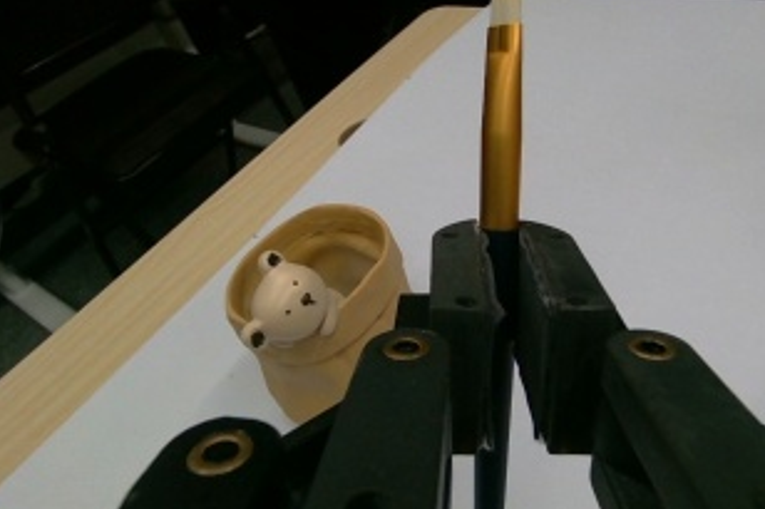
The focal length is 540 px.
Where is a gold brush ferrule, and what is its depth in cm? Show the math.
Position in the image: (500, 137)
Opposite edges: (498, 230), (505, 26)
Span in pixels = √((505 - 498)² + (230 - 26)²) = 204 px
Physical span ≈ 3.6 cm
Depth = focal length × physical span / span in pixels = 540 × 3.6 / 204 = 9.5 cm
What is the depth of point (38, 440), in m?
0.312
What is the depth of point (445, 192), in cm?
37.0
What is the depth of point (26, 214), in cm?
159.6
